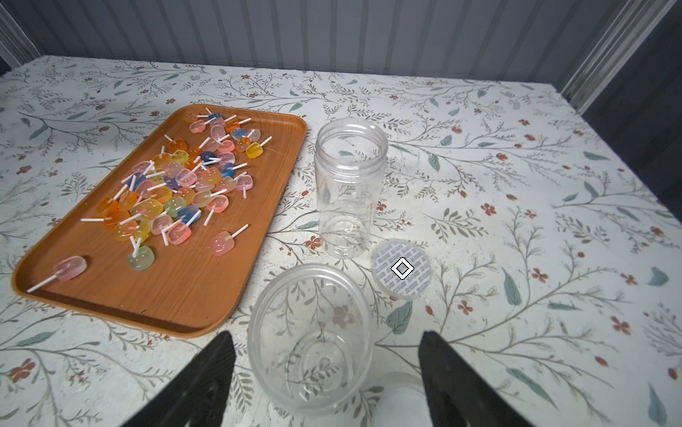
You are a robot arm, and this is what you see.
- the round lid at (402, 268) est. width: 6 centimeters
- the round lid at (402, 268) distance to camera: 22 centimeters
